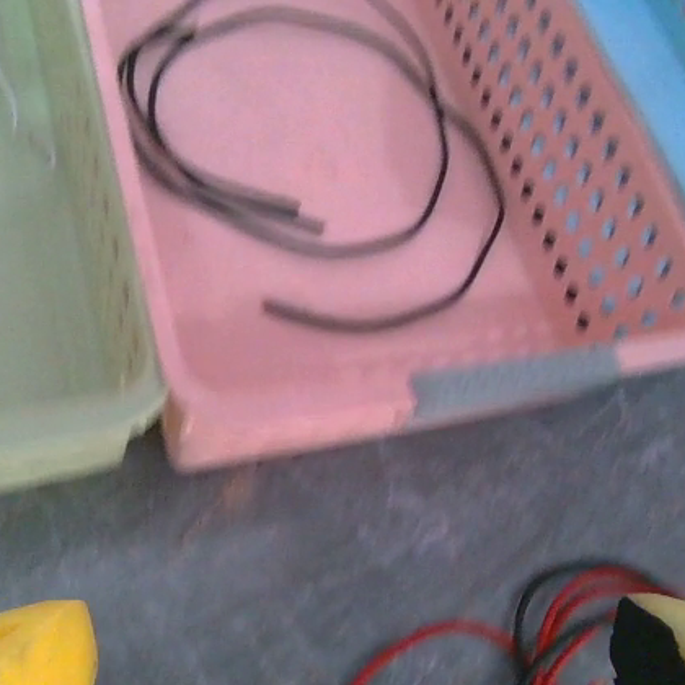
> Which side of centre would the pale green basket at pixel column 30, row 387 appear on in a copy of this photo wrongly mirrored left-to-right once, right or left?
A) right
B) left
A) right
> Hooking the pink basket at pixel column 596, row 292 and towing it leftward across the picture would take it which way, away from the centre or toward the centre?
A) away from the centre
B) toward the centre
B) toward the centre
